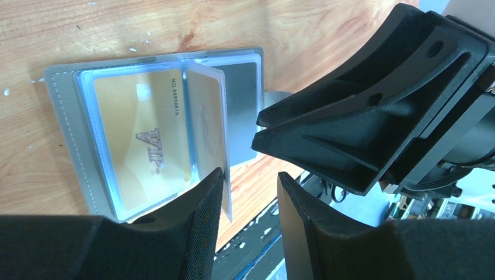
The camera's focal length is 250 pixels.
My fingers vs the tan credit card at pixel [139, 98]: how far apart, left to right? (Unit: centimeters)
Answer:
6.7 to the left
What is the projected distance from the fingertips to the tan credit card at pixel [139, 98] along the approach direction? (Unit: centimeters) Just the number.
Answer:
3.3
